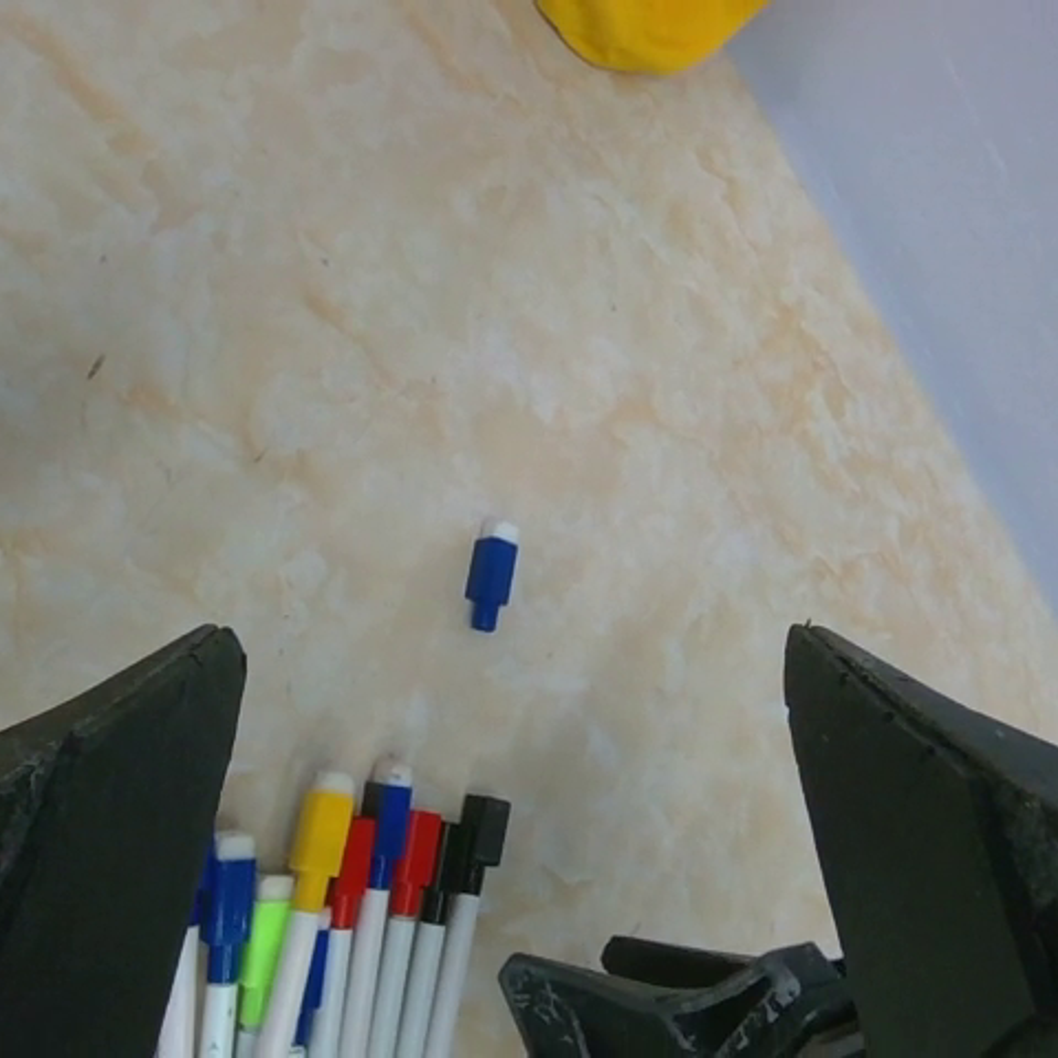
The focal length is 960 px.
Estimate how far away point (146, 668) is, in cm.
12.4
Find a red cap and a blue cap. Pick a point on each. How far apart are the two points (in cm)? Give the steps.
Red cap: at (347, 887), depth: about 29.5 cm
Blue cap: at (230, 871), depth: about 27.2 cm
Gap in the image plane: about 3.2 cm
Depth gap = 29.5 - 27.2 = 2.3 cm
Distance = sqrt(gap in the image plane^2 + depth gap^2) = sqrt(3.2^2 + 2.3^2) = 3.9 cm
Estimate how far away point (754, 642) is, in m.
0.454
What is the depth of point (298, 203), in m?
0.332
